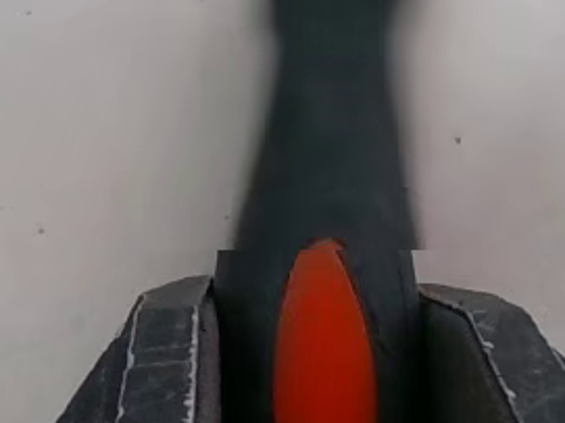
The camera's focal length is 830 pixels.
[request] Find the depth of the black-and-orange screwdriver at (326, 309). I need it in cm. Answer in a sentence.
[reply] The range from the camera to the black-and-orange screwdriver at (326, 309) is 9.0 centimetres.
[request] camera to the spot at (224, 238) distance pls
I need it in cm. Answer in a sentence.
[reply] Along the camera's viewing axis, the spot at (224, 238) is 9.9 centimetres out.
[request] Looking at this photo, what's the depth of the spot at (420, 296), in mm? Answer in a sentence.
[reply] The distance from the camera to the spot at (420, 296) is 98 millimetres.
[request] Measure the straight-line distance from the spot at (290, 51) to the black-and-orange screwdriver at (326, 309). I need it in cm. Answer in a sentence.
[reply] The spot at (290, 51) and the black-and-orange screwdriver at (326, 309) are 3.6 centimetres apart.
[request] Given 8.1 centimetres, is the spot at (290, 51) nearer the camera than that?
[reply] Nope
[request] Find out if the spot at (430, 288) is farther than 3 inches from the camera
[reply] Yep
